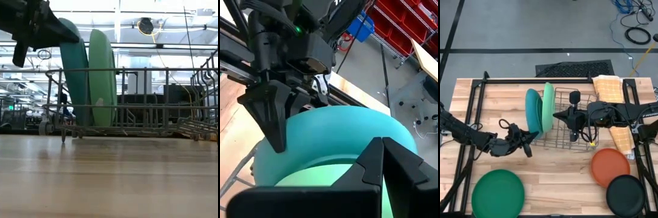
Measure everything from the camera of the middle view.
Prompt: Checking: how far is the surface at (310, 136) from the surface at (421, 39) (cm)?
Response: ~375.0 centimetres

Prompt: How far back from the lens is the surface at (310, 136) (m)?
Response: ~0.230 metres

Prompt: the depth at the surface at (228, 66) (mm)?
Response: ~211 millimetres

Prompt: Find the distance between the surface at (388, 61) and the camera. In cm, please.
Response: ~364.6 centimetres

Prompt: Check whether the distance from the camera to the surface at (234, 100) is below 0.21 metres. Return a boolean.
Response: False

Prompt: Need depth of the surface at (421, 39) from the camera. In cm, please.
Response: ~331.6 centimetres

